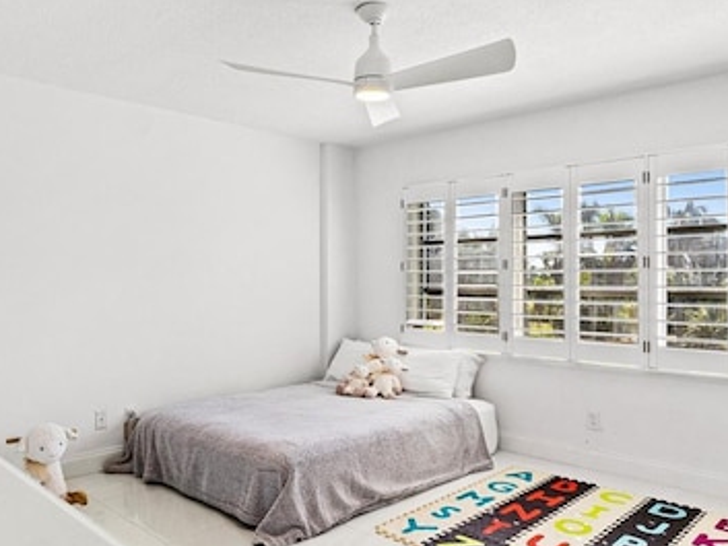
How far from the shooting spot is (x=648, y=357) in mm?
4037

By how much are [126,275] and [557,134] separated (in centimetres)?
301

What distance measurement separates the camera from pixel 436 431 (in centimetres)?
411

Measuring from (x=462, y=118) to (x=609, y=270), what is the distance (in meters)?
1.46

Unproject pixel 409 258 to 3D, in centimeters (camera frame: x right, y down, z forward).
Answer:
(36, -12, 532)

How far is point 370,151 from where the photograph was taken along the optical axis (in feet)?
18.4

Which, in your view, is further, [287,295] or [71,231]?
[287,295]

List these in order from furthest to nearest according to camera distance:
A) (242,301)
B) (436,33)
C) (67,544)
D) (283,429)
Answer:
(242,301) → (283,429) → (436,33) → (67,544)

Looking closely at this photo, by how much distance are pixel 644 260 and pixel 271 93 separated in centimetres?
249

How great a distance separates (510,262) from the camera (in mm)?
4647

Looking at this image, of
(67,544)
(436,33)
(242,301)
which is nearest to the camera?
(67,544)

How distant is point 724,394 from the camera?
3.81 m

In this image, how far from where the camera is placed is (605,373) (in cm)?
426

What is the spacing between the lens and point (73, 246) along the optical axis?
13.0ft

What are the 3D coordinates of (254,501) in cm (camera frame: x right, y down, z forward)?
(-56, 117, 333)

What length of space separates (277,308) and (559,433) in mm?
2265

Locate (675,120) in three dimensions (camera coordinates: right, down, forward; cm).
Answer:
(184, -91, 395)

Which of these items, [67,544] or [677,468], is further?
[677,468]

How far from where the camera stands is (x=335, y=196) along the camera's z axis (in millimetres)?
5542

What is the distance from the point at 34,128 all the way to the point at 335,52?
1.91 metres

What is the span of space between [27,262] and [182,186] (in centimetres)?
117

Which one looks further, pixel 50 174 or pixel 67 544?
pixel 50 174

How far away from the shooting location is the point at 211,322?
4.71 meters
